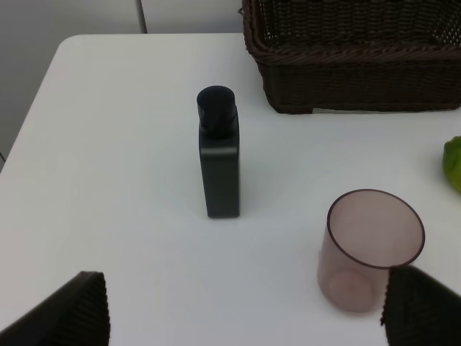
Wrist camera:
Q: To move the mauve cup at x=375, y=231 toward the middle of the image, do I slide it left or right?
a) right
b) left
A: b
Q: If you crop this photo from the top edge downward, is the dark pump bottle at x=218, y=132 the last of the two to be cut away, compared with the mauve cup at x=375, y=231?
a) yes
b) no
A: b
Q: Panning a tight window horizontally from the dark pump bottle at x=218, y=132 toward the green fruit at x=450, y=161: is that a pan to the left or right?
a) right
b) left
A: a
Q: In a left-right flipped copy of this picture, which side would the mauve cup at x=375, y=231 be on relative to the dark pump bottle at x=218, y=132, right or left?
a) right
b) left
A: b
